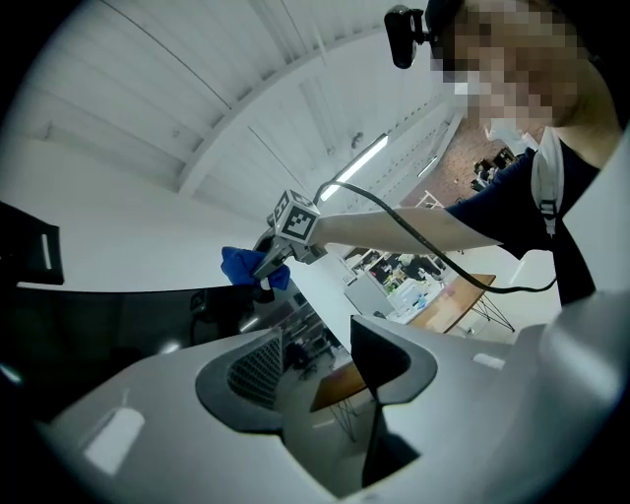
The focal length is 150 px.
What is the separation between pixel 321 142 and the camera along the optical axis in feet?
5.17

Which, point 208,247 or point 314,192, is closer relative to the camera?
point 208,247

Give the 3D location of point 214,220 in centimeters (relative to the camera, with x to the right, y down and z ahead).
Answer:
(-86.9, -23.0, 110.1)

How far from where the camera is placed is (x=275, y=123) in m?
1.08

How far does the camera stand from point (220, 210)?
1.30 m

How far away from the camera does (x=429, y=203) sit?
4.58m

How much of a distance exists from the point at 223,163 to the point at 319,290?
66.42 inches

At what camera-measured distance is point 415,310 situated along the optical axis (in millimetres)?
1559

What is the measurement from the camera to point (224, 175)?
3.838ft

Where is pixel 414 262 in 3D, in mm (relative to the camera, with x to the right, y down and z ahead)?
(2105, 306, 2898)

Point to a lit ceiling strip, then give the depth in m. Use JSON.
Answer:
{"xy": [359, 162], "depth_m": 1.635}

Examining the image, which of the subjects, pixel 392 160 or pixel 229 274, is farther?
pixel 392 160

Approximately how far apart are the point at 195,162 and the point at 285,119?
869 mm

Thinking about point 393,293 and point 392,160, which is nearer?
point 393,293

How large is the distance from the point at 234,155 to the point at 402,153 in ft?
12.34

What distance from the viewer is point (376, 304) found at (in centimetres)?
214.2

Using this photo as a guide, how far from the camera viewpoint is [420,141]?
3088 millimetres

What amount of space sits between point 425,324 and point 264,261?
5.643ft
